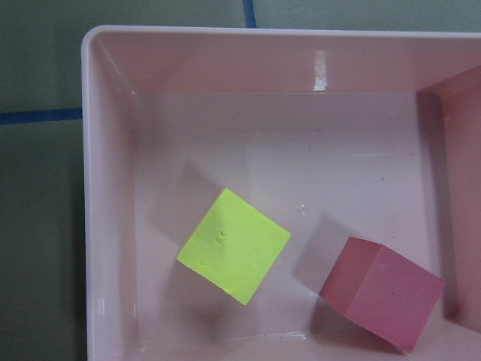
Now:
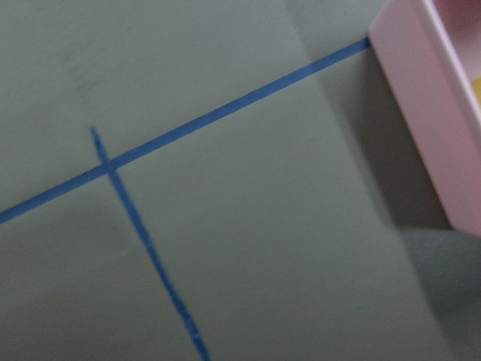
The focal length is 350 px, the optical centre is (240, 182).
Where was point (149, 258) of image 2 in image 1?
out of view
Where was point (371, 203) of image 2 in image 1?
[53, 281]
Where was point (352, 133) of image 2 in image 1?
[63, 198]
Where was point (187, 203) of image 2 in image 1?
out of view
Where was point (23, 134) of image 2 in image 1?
out of view
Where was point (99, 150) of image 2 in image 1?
out of view
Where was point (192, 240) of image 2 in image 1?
out of view
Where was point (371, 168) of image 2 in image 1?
[69, 243]
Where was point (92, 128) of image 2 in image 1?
out of view
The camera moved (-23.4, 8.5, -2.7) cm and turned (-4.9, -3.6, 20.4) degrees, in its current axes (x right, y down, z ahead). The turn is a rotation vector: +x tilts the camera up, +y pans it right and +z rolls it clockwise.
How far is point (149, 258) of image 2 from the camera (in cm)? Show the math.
Match in image 1: out of view, so can't triangulate
Depth by eye ~ 33.0 cm
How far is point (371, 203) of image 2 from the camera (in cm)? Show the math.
Match in image 1: (53, 281)
Lens distortion: small
With the camera's turn undone = (53, 281) rotated by (4.9, 3.6, -20.4) degrees = (123, 299)
Parallax in x = 123 - 371 = -248 px
Pixels from centre = 123 - 240 = -117 px
Depth = (focal length * move right - pixels from centre * move ahead) / parallax = (350 * (-23.4) - (-117) * (-2.7)) / (-248) = (-8190 - 315.9) / (-248) = -8505.9 / (-248) = 34.3 cm
